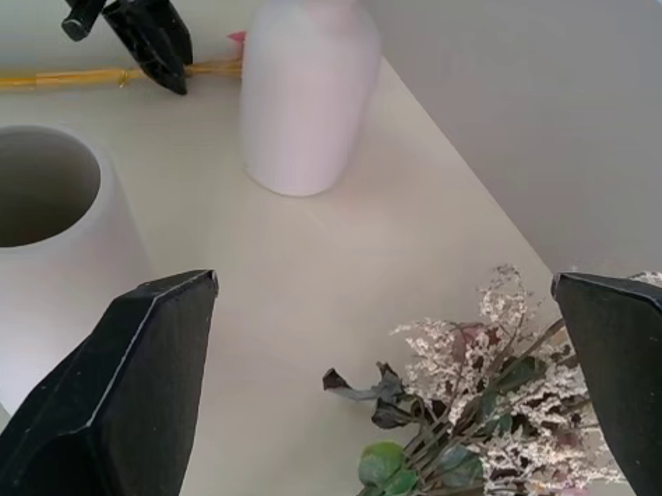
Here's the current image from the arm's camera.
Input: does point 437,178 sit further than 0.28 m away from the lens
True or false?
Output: True
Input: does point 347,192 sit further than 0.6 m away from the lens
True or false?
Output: False
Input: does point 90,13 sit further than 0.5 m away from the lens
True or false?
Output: False
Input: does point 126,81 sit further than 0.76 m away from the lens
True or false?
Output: False
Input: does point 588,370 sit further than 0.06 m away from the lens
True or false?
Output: True
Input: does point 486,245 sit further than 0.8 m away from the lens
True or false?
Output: False
